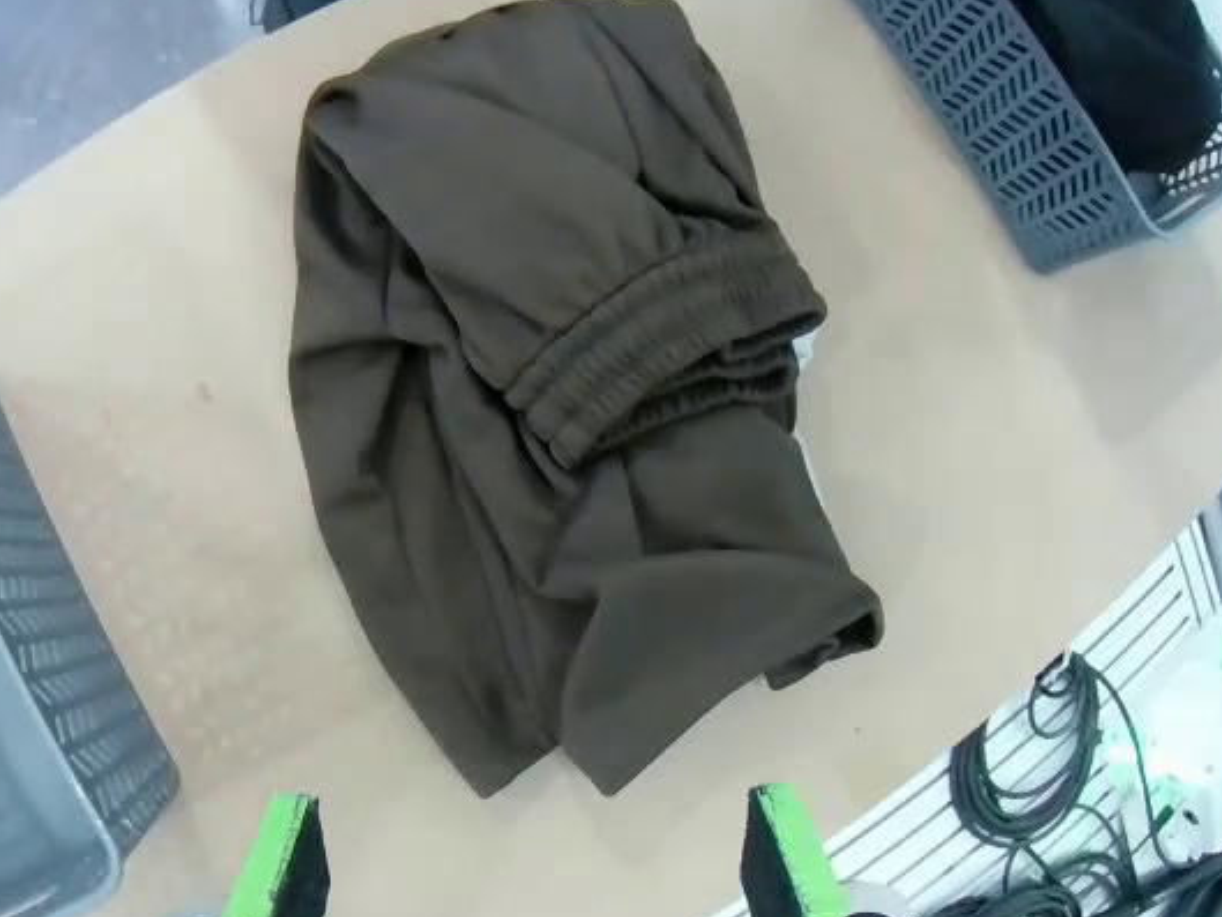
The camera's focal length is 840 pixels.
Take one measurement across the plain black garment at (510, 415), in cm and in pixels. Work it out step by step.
Real size ≈ 26.8 cm
Edge pixels: (315, 503), (808, 281)
Size in the image = sqrt((808 - 315)^2 + (503 - 281)^2) = 541 px
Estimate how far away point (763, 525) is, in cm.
39.9
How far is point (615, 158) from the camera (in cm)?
36.1
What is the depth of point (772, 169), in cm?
45.7
